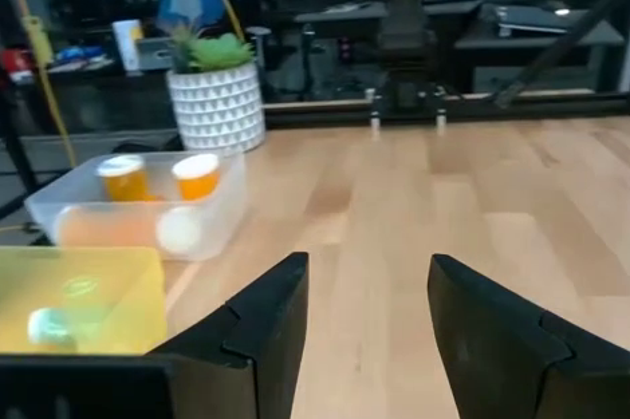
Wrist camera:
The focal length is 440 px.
Is the white cap at [197, 166] on the left or right of the gripper as seen in the photo?
=> Left.
How far should the end effector advance along its axis to be level with the white cap at [197, 166]?
=> Approximately 33.5 centimetres.
